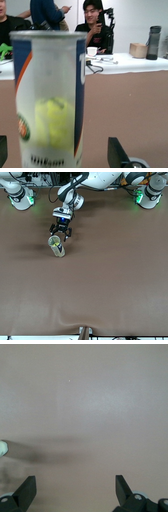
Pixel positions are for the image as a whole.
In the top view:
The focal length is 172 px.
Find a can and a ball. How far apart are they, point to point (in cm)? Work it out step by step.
Can: at (50, 111), depth ≈ 15.6 cm
Ball: at (51, 122), depth ≈ 16.0 cm
Difference across the image ≈ 1.1 cm
Depth difference = 16.0 - 15.6 = 0.4 cm
Total distance = sqrt(difference across the image^2 + depth difference^2) = sqrt(1.1^2 + 0.4^2) = 1.2 cm
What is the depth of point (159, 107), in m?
0.489
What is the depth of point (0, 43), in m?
1.464
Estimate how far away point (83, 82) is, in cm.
17.2
